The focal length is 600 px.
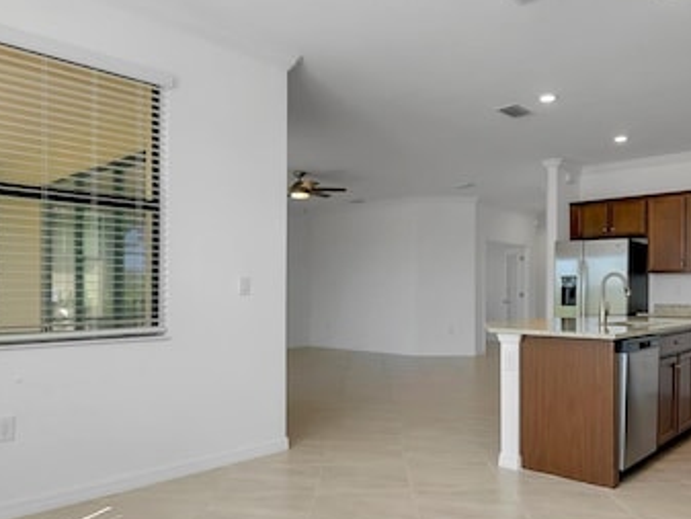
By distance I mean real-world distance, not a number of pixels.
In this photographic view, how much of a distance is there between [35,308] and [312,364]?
6173mm

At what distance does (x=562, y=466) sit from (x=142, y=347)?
8.46 feet

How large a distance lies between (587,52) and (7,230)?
3.62 metres

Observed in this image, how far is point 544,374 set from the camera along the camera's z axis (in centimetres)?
359

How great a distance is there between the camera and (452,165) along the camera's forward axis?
7606 millimetres

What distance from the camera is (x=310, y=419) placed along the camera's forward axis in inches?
208

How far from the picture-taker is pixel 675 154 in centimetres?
660

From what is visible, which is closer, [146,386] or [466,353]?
[146,386]

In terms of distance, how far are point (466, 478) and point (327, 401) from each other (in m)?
2.83

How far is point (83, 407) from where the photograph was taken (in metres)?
3.36

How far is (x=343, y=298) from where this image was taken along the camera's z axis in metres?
11.2

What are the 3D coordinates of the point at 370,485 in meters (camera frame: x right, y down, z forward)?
(0.15, 1.32, 3.45)

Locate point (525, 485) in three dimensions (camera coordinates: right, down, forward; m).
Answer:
(1.06, 1.32, 3.35)

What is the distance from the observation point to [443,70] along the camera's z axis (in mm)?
4452

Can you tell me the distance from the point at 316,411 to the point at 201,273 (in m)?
2.33

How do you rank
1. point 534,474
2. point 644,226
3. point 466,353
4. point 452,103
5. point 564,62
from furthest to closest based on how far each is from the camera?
point 466,353
point 644,226
point 452,103
point 564,62
point 534,474

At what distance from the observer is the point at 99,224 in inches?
139

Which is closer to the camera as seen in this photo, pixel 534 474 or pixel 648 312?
pixel 534 474

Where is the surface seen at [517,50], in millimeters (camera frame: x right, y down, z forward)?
(1173, -1401, 4029)

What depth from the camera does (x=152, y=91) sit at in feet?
12.3

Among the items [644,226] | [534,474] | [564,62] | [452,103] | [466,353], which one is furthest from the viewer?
[466,353]

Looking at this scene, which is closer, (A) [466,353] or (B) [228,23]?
(B) [228,23]

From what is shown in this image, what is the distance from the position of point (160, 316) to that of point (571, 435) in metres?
2.54
